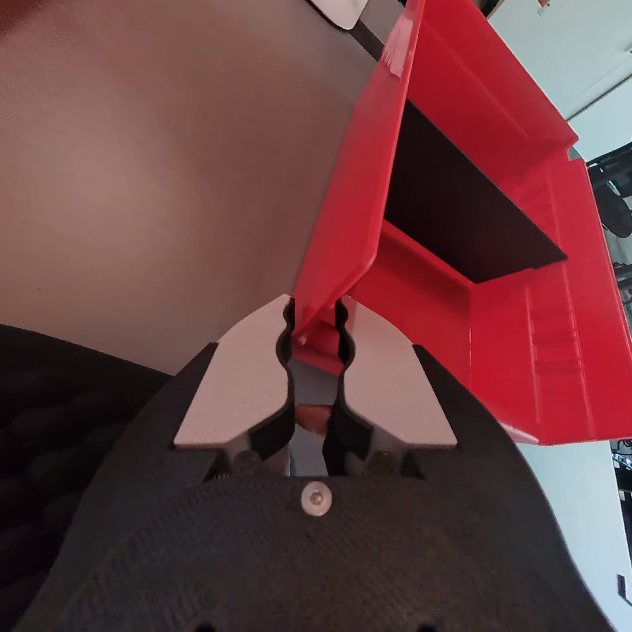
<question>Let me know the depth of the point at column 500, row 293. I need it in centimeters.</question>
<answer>Around 24.7 centimeters.</answer>
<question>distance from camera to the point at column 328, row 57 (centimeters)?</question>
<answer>Around 27.6 centimeters.</answer>
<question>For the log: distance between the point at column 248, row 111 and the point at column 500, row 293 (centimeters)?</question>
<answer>Around 26.6 centimeters.</answer>
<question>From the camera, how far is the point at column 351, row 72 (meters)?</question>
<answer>Around 0.289 meters.</answer>
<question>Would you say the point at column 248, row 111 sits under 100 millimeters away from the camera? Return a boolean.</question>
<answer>False</answer>
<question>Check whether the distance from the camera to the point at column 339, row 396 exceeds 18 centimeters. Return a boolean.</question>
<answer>False</answer>
